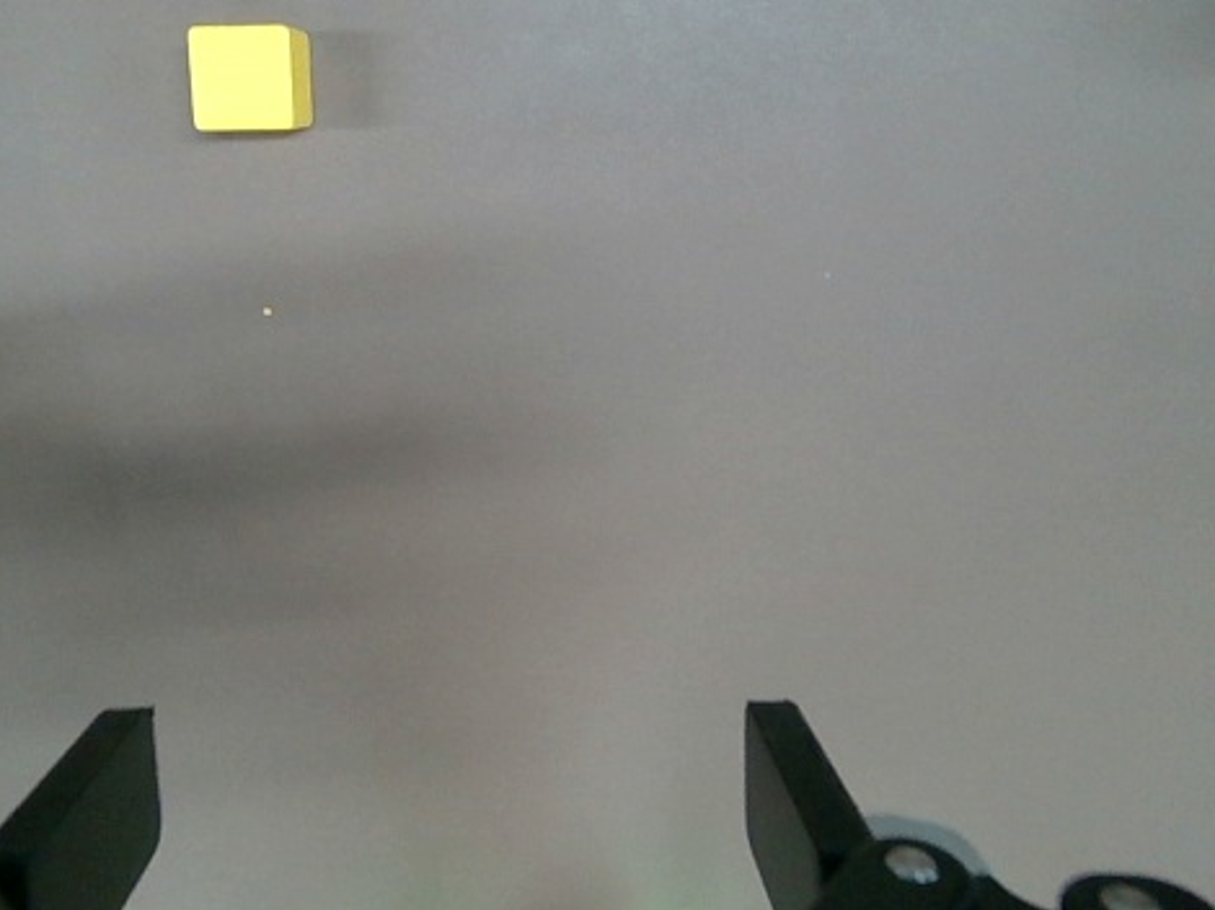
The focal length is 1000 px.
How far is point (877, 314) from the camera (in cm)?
56.0
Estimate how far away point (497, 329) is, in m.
0.566
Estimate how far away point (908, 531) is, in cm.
59.1
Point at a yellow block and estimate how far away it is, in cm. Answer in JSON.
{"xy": [249, 71], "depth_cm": 48.2}
